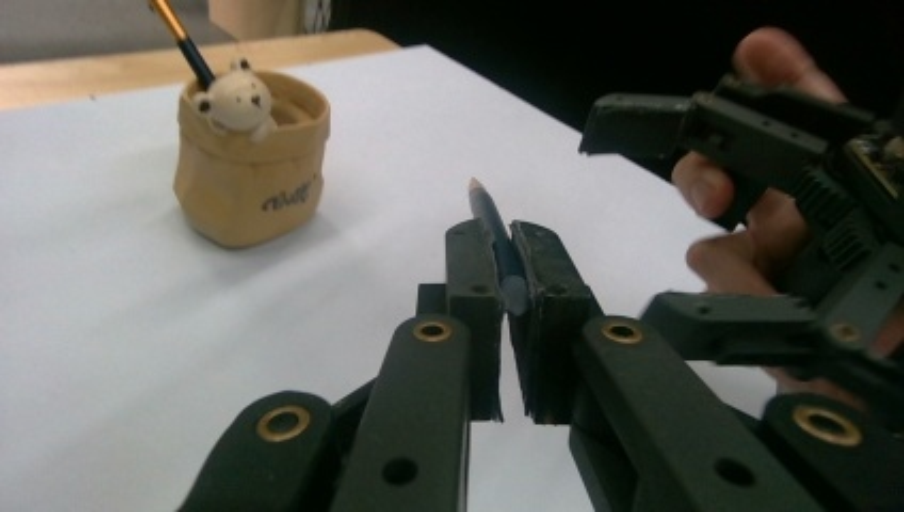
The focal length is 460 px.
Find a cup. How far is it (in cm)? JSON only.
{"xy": [250, 178], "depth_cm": 24.1}
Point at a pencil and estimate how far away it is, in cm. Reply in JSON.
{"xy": [491, 225], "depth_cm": 12.0}
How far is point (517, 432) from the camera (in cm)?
23.7
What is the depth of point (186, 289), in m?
0.242
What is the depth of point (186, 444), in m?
0.188
